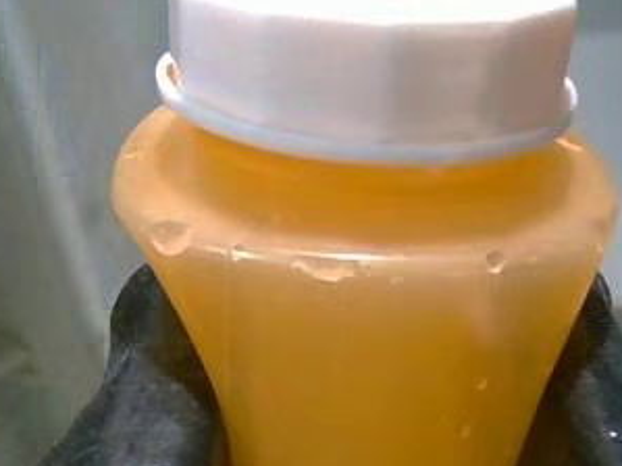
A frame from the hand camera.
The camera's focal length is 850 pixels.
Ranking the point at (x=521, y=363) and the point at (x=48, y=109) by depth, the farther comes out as the point at (x=48, y=109).
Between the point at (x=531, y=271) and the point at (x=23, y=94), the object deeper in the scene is the point at (x=23, y=94).
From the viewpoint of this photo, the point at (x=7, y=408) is 662 mm away.
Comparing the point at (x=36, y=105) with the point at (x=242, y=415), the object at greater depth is the point at (x=36, y=105).
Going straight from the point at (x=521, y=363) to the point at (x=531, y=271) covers 8 mm.
